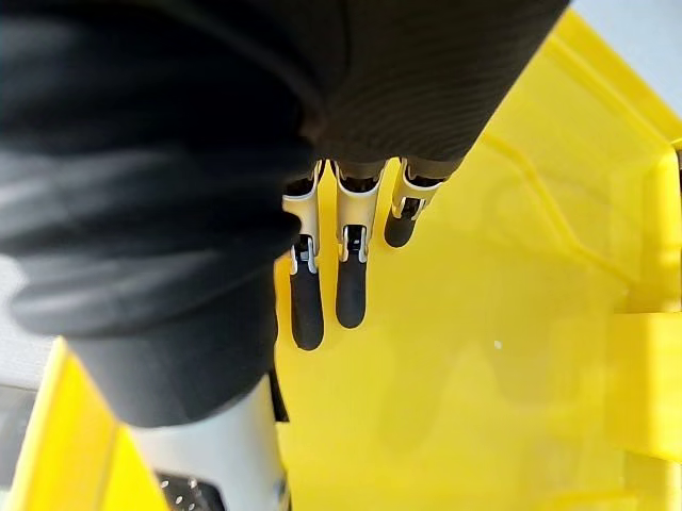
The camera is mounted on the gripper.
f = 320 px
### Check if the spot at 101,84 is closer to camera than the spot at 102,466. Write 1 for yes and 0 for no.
1

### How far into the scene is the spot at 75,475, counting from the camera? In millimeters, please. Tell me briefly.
It's roughly 108 millimeters from the lens.

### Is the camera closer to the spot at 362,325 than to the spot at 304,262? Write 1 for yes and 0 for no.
0

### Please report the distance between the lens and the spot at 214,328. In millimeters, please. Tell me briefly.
I'd estimate 57 millimeters.

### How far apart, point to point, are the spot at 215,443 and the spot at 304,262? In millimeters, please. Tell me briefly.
Looks like 83 millimeters.

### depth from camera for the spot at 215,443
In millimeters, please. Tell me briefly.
Maybe 64 millimeters.

